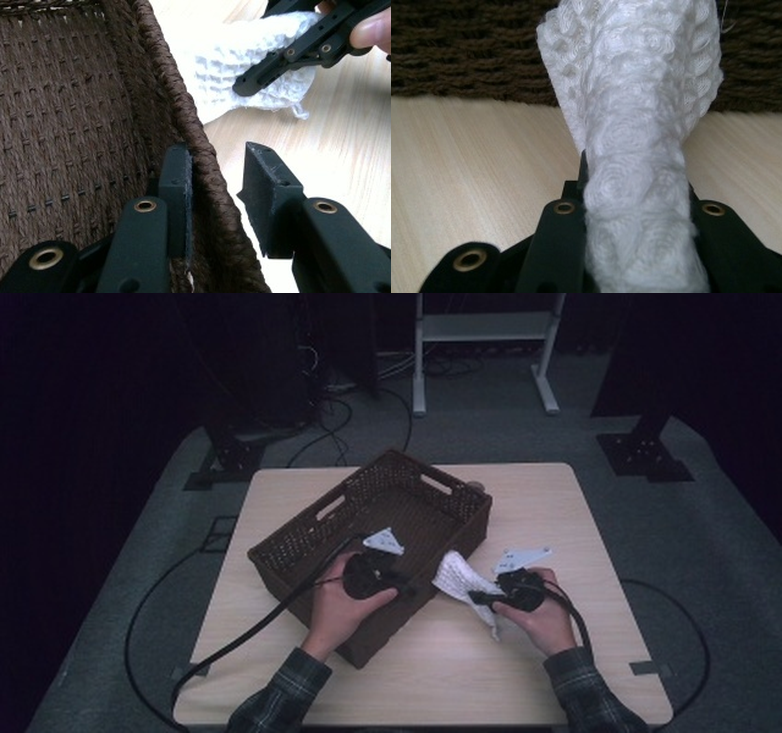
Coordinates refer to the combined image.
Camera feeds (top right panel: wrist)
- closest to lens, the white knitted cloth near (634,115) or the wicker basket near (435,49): the white knitted cloth
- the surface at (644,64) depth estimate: 3.1 inches
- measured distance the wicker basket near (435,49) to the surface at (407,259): 4.6 inches
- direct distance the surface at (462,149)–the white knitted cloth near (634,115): 5.4 inches
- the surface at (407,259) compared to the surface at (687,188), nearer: the surface at (687,188)
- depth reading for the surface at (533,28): 5.2 inches
